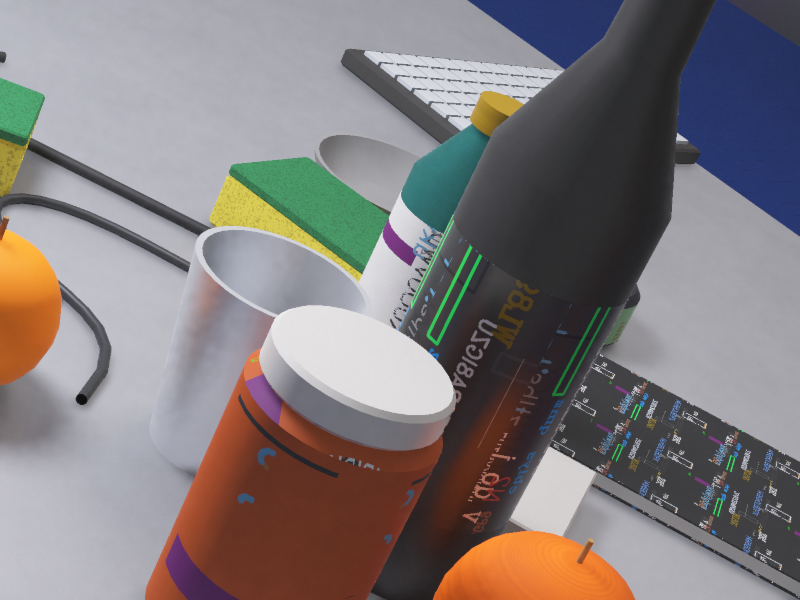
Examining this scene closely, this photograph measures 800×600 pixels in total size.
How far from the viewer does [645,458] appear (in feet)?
2.996

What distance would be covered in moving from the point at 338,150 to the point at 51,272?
38.7 cm

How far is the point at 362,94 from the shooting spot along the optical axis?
125.7 centimetres

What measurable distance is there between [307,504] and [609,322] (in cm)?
15.6

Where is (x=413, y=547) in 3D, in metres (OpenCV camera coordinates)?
(0.005, 0.099, 0.711)

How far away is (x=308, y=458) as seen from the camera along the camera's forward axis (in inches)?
23.07

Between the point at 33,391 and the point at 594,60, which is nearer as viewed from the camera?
the point at 594,60

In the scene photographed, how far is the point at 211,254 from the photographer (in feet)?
2.448

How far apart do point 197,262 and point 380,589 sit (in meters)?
0.151

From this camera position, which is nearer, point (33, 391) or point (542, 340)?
point (542, 340)

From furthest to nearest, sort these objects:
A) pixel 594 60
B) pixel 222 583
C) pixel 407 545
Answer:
1. pixel 407 545
2. pixel 594 60
3. pixel 222 583

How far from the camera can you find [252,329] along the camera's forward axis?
0.701 m

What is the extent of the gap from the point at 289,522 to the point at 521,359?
4.93 inches

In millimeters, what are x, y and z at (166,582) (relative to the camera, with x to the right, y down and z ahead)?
(-83, 100, 631)

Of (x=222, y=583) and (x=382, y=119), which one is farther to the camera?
(x=382, y=119)

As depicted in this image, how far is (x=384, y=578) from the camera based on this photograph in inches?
28.25

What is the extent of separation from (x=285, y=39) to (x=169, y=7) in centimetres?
9.2

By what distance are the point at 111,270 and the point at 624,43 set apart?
324 millimetres

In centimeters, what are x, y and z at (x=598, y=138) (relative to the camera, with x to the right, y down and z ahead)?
(7.2, -5.9, 64.7)

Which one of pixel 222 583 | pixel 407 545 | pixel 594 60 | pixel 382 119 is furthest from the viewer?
pixel 382 119

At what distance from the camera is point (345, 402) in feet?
1.903

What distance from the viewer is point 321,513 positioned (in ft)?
1.948

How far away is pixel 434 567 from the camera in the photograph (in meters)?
0.716
